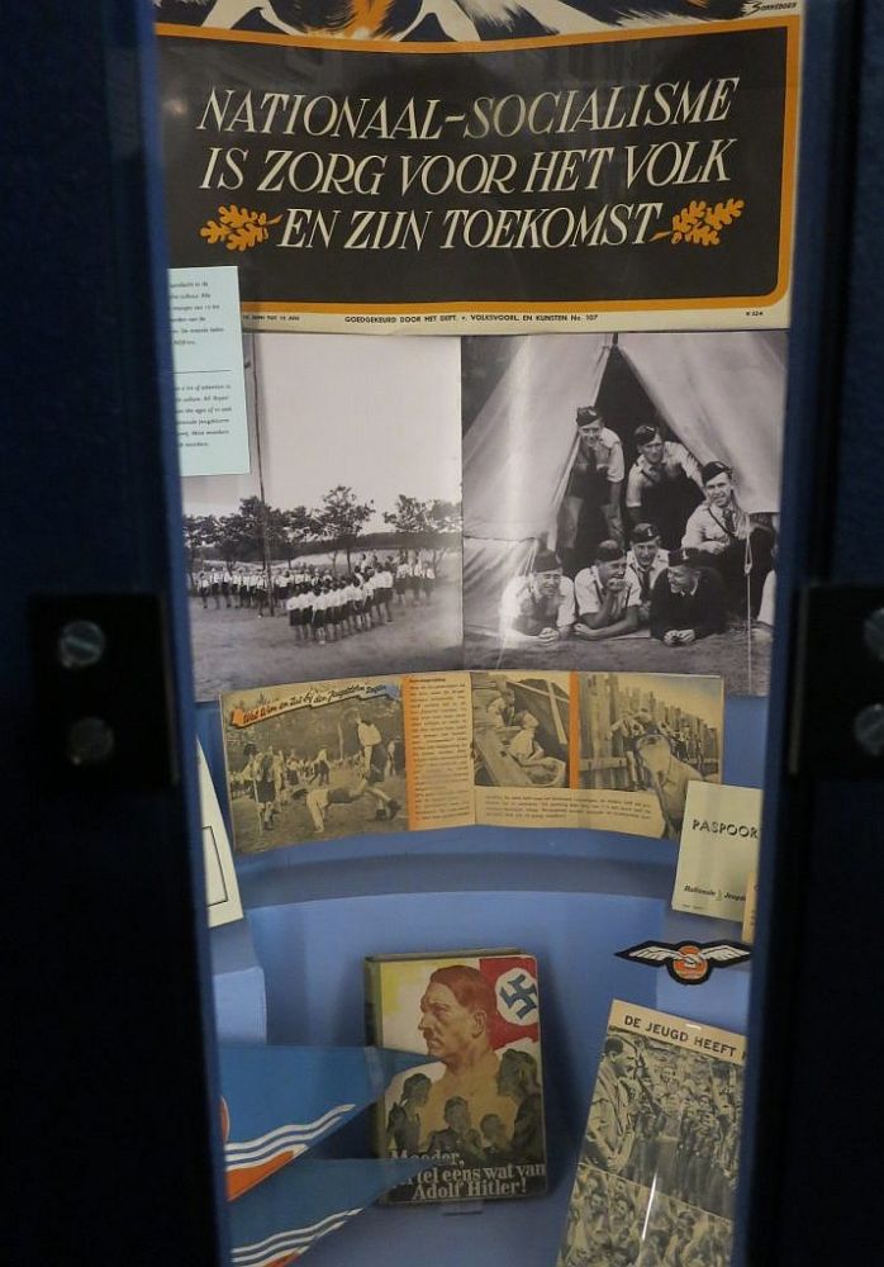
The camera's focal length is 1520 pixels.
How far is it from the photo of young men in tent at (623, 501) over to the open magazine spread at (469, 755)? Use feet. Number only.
0.9
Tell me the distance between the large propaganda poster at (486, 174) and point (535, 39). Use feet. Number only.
0.4
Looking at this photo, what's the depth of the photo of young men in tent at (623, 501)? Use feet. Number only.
4.5
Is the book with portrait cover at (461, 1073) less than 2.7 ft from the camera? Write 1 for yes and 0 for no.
0
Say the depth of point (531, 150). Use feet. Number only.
4.3
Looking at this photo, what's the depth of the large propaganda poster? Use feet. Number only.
4.3
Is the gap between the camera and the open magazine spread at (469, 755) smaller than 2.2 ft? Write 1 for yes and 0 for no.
0
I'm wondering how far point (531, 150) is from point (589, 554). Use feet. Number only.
1.2
